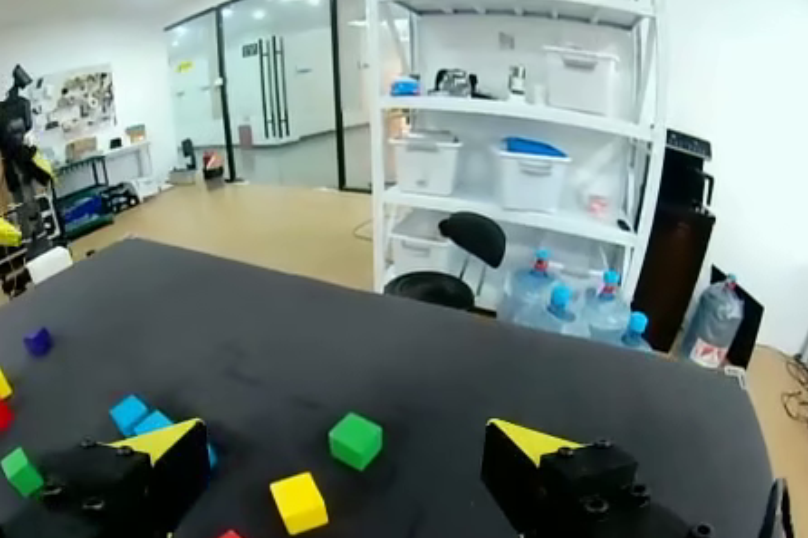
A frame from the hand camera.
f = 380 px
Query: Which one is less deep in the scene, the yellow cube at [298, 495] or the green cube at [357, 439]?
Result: the yellow cube
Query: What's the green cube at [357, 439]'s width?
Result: 38 millimetres
